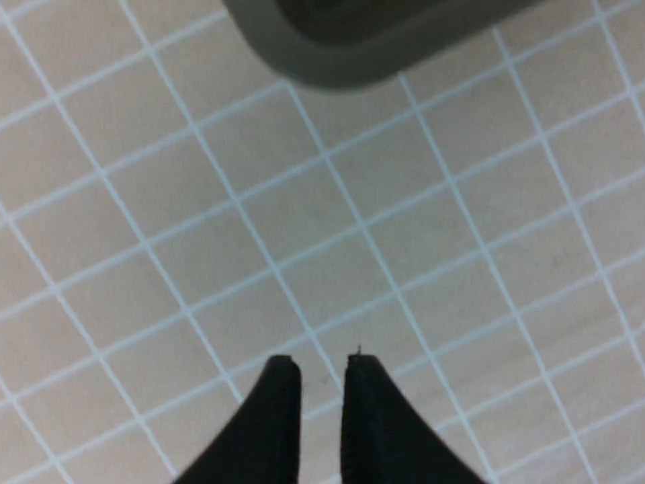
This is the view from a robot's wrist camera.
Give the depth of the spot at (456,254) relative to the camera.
About 0.299 metres
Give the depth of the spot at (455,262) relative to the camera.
About 0.299 metres
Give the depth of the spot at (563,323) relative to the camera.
About 0.310 metres
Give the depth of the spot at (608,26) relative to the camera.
About 0.287 metres
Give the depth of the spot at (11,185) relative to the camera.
About 0.272 metres
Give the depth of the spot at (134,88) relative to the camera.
About 0.271 metres
